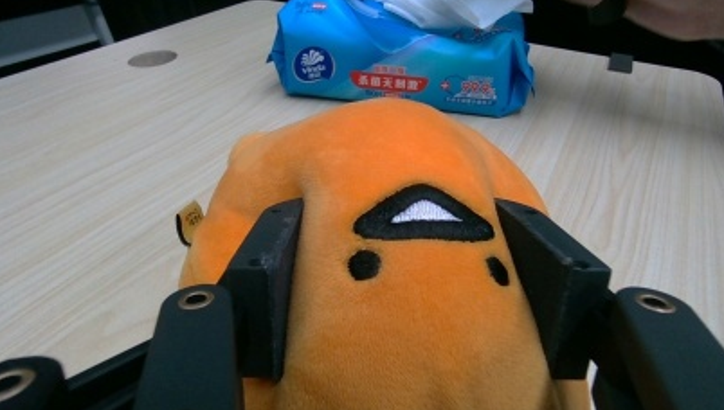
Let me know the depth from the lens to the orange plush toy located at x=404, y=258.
0.080m

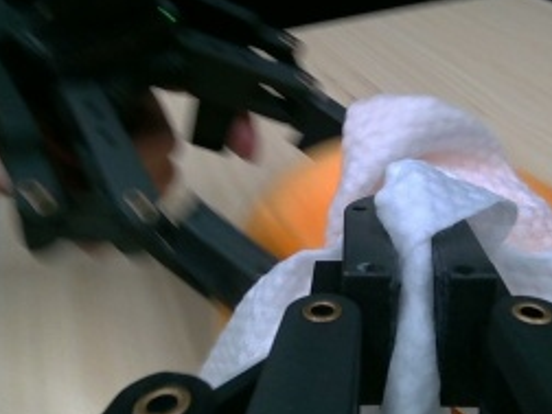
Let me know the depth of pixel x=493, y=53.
0.436m

